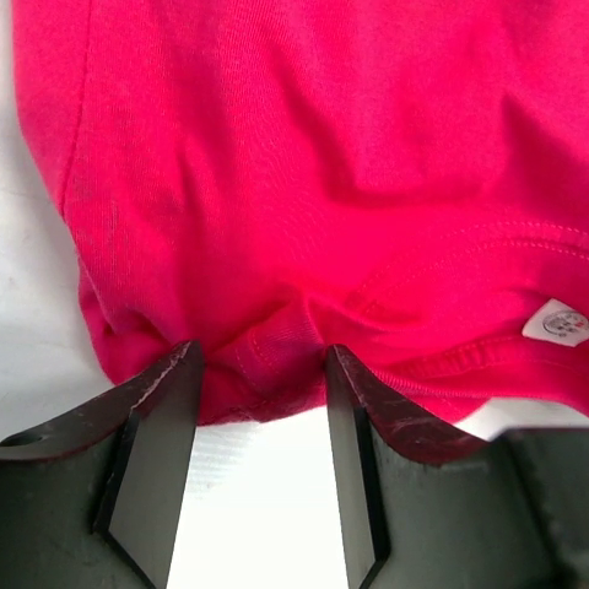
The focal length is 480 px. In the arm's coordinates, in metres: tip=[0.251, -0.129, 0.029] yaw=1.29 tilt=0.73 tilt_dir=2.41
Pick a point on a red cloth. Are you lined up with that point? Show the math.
Red cloth: at (284, 178)
Spot straight below the gripper: (261, 353)
Gap right in the image ~ 0.004 m
Gap up in the image ~ 0.053 m
Image right, in the arm's axes = (cos(yaw), sin(yaw)) = (cos(1.29), sin(1.29)) = (0.277, 0.961)
Image up, in the arm's axes = (-sin(yaw), cos(yaw)) = (-0.961, 0.277)
Move = gap right * image right + gap up * image up = 0.004 * (0.277, 0.961) + 0.053 * (-0.961, 0.277) = (-0.050, 0.019) m
Goal = tip + move = (0.251, -0.129) + (-0.050, 0.019) = (0.201, -0.110) m
Length of the move = sqrt((-0.050)**2 + 0.019**2) = 0.053 m
Lined up (within 0.02 m)? 0.053 >= 0.02, so no
